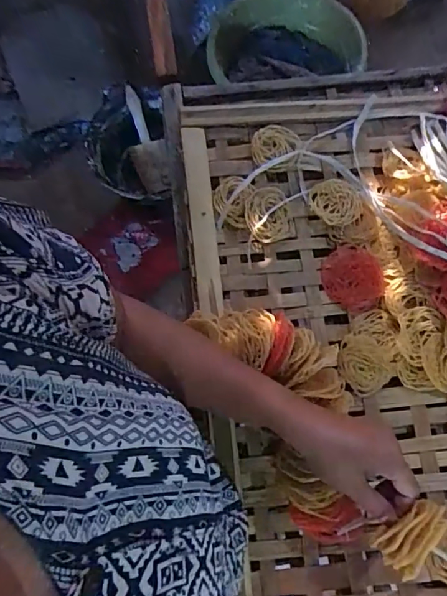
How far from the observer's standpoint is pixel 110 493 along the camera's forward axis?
0.304m

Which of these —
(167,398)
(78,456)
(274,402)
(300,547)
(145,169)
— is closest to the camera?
(78,456)

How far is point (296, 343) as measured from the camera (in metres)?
0.499

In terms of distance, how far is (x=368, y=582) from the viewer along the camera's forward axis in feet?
1.559

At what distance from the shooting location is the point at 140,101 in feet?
6.103

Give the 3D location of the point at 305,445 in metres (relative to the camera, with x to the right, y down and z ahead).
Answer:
(0.073, 0.130, 0.420)

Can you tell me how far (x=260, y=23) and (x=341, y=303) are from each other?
168.6cm

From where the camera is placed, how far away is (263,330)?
504mm

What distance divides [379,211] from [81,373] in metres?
0.418

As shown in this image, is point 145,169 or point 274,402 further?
point 145,169

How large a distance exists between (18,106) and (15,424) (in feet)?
6.701

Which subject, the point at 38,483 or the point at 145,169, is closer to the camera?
the point at 38,483

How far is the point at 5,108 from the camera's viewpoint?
1971mm

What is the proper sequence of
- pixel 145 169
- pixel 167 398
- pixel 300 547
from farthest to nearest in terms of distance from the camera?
pixel 145 169, pixel 300 547, pixel 167 398

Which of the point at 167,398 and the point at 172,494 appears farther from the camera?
the point at 167,398

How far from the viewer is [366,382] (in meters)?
0.535

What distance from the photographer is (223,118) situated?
2.054ft

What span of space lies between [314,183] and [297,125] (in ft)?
0.285

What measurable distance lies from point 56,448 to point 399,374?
0.398m

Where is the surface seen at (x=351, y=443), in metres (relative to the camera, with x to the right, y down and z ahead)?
(0.113, 0.128, 0.418)

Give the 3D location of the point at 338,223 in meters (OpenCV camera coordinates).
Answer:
(0.143, -0.092, 0.585)

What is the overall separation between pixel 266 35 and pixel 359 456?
6.180 feet

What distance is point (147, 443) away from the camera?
338 mm
